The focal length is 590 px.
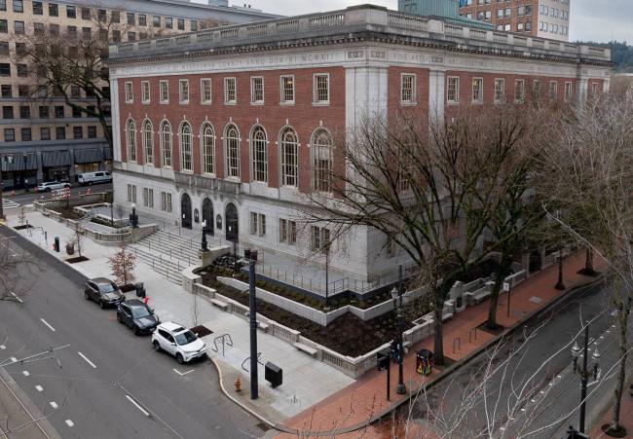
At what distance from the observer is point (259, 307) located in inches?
1313

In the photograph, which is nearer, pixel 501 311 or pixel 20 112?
pixel 501 311

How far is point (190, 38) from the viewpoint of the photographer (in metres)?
46.1

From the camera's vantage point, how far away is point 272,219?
4056cm

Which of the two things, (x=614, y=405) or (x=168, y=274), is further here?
(x=168, y=274)

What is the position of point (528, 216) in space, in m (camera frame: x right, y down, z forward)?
(10.85, -0.15, 30.17)

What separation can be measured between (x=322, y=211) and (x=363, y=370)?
10381 mm

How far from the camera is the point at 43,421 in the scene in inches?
870

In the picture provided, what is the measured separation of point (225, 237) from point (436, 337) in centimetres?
2226

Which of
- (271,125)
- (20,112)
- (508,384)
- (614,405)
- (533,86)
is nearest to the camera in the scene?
(614,405)

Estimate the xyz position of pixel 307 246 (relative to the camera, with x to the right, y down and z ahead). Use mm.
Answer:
(-603, 1778, 38406)

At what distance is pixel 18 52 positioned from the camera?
67625 millimetres

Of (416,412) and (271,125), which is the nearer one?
(416,412)

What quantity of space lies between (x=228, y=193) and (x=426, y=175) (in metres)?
21.0

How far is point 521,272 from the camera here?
39156mm

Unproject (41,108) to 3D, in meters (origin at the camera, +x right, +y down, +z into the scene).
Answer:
(-34.92, -14.09, 74.75)

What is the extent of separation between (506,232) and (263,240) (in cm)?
1838

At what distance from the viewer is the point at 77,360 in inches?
1075

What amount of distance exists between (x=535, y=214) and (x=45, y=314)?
87.9 feet

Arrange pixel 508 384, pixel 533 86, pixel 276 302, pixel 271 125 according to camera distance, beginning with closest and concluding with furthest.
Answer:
pixel 508 384 → pixel 276 302 → pixel 271 125 → pixel 533 86

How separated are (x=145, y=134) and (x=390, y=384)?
121 ft

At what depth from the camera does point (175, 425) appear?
22.2 m

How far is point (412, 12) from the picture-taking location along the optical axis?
47.8m
